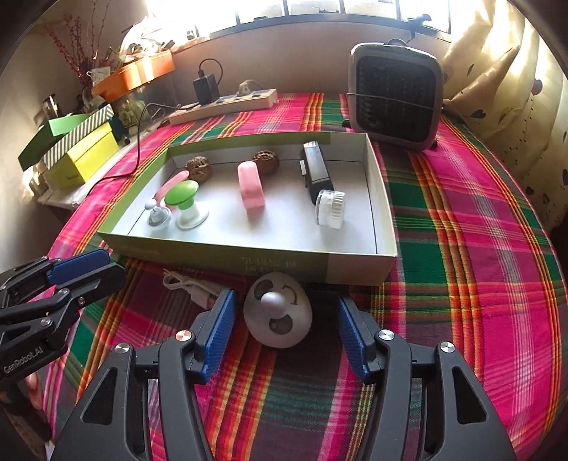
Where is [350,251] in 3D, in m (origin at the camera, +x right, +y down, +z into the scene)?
(0.048, 0.009, 0.148)

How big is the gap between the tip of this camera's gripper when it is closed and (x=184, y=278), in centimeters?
7.1

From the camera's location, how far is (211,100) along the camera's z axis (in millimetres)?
396

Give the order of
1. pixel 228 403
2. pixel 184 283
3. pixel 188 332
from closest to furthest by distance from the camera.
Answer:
pixel 188 332, pixel 228 403, pixel 184 283

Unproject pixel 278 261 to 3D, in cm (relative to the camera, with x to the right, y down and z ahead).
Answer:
(-0.2, 1.3, 12.2)

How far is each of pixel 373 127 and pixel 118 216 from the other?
30.3 centimetres

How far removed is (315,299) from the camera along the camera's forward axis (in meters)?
0.132

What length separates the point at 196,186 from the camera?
172 millimetres

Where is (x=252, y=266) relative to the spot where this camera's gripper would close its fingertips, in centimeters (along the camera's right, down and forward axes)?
(-1.9, -1.9, 0.3)

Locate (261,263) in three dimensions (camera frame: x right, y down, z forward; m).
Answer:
(-0.012, 0.015, 0.127)

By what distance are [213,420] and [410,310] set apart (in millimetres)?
138

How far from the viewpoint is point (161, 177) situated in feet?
0.769

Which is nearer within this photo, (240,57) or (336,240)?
(336,240)

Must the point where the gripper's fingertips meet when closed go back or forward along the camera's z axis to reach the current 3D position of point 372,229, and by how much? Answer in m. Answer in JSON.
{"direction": "forward", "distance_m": 0.028}

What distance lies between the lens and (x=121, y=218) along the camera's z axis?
0.591ft

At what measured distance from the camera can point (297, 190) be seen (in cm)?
19.5

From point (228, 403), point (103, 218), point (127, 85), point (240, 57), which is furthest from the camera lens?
point (240, 57)

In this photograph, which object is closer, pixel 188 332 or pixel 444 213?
pixel 188 332

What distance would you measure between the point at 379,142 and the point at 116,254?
335 millimetres

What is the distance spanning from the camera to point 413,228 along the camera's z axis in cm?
15.5

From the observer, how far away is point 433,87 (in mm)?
151

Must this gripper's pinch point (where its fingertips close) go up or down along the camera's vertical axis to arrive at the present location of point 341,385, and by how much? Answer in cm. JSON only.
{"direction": "down", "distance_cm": 4.4}

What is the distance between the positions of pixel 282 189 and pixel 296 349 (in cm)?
13.9

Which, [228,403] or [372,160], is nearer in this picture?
[228,403]

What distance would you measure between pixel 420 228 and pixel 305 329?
0.409ft

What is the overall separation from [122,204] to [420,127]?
0.338 meters

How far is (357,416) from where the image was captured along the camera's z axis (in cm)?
8.3
